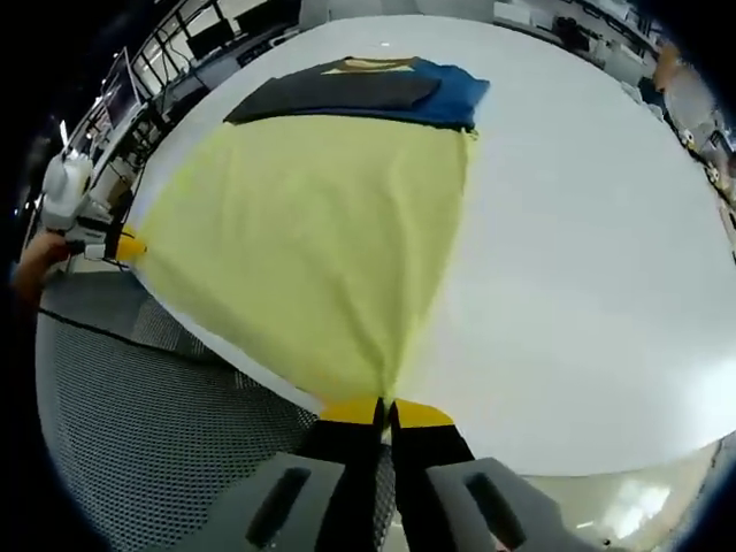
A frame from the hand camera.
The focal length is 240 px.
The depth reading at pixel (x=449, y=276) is 14.3 cm.
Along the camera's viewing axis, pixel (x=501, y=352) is 12.6 cm out.
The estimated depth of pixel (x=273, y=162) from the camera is 19.3 cm.
